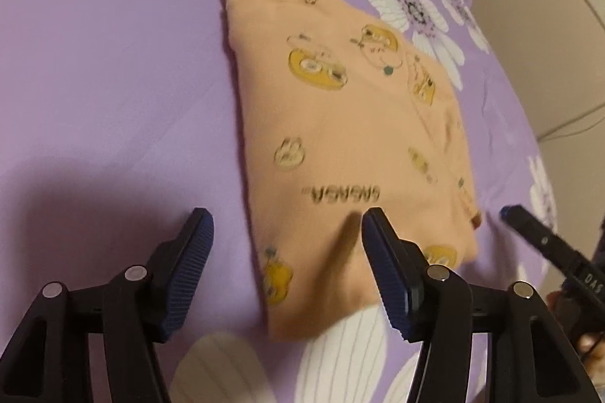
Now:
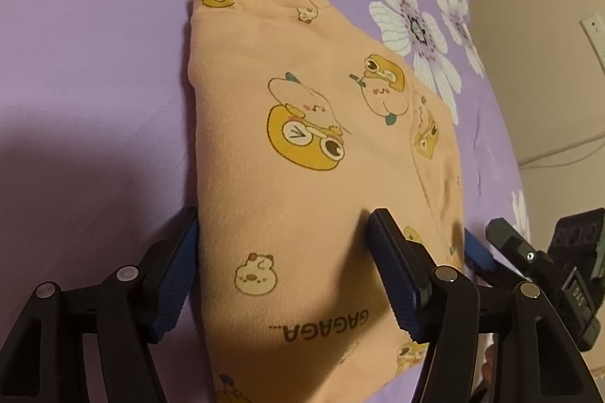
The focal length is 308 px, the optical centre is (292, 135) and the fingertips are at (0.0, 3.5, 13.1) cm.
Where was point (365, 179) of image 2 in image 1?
[365, 105]
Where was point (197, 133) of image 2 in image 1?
[240, 78]
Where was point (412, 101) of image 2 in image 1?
[406, 58]
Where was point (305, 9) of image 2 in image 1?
out of view
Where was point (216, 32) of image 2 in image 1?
[246, 12]
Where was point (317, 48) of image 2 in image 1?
[322, 21]
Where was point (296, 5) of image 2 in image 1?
out of view
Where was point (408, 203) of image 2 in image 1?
[409, 135]
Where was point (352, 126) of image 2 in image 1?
[353, 73]
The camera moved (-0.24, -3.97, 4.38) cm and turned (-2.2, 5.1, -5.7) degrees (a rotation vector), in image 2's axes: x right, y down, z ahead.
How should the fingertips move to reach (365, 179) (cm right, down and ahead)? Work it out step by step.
In image 1: (365, 105)
Lens distortion: small
Corrected for the turn = (365, 105) rotated by (2.2, -5.1, 5.7) degrees = (340, 100)
Shift in y = 100 - 179 = -79 px
Pixels from centre = 100 - 135 = -35 px
Depth = (focal length × move down - pixels from centre × move ahead) / shift = (308 × (-3.97) - (-35) × 4.38) / (-79) = (-1222.76 - (-153.3)) / (-79) = -1069.46 / (-79) = 13.5 cm
Right of the camera = (x - centre x) × depth / focal length = (365 - 292) × 13.5 / 308 = 3.2 cm
Down from the camera = (y - centre y) × depth / focal length = (179 - 135) × 13.5 / 308 = 1.9 cm
From the fingertips = (right, down, depth) - fingertips = (3.2, 1.9, 13.5) - (0.0, 3.5, 13.1) = (3.2, -1.6, 0.4) cm
If I closed now, would that point be between the fingertips? maybe
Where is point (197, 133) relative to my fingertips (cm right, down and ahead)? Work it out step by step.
In image 1: (240, 78)
Lens distortion: small
Corrected for the turn = (240, 78) rotated by (2.2, -5.1, 5.7) degrees = (218, 58)
Shift in y = 58 - 133 = -75 px
Pixels from centre = 58 - 135 = -77 px
Depth = (focal length × move down - pixels from centre × move ahead) / shift = (308 × (-3.97) - (-77) × 4.38) / (-75) = (-1222.76 - (-337.26)) / (-75) = -885.5 / (-75) = 11.8 cm
Right of the camera = (x - centre x) × depth / focal length = (197 - 292) × 11.8 / 308 = -3.6 cm
Down from the camera = (y - centre y) × depth / focal length = (133 - 135) × 11.8 / 308 = -0.1 cm
From the fingertips = (right, down, depth) - fingertips = (-3.6, -0.1, 11.8) - (0.0, 3.5, 13.1) = (-3.6, -3.6, -1.3) cm
If I closed now, would that point be between the fingertips? no
